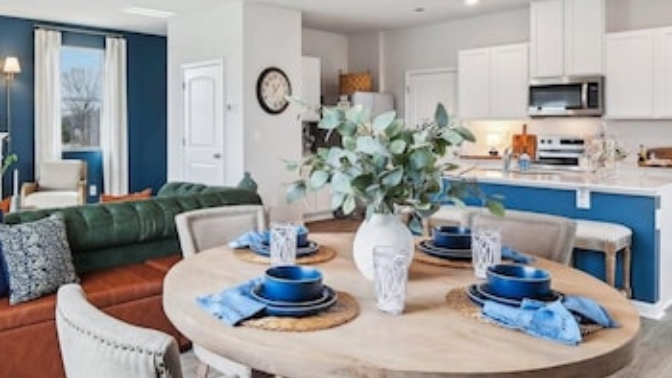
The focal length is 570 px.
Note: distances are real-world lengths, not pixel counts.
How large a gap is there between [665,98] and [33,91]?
6.99 metres

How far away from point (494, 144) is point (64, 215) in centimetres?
566

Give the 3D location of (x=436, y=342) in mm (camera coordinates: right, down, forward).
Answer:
(212, 332, 1349)

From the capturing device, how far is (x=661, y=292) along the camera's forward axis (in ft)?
13.9

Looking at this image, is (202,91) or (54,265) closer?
(54,265)

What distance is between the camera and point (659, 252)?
417 cm

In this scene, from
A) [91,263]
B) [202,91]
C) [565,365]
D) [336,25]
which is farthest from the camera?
[336,25]

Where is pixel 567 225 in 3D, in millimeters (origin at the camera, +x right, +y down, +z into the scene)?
(877, 129, 2397)

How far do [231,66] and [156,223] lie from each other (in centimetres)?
340

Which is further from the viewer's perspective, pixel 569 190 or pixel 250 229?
pixel 569 190

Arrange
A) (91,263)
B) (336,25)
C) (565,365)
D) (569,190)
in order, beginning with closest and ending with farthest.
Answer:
(565,365) < (91,263) < (569,190) < (336,25)

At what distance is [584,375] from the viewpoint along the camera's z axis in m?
1.27

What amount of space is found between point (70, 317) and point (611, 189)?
390 cm

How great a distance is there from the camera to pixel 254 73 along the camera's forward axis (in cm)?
625

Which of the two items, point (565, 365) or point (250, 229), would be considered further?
point (250, 229)

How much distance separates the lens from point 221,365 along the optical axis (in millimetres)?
2095

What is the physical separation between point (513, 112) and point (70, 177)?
17.5ft

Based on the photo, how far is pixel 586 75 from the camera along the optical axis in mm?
6208

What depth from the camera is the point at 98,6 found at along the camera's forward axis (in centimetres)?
603

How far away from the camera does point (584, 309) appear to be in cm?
149

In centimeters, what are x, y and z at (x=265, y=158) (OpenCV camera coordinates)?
(-82, -36, 654)

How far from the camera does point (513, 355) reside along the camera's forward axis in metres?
1.28

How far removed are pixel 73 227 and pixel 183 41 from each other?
447 centimetres
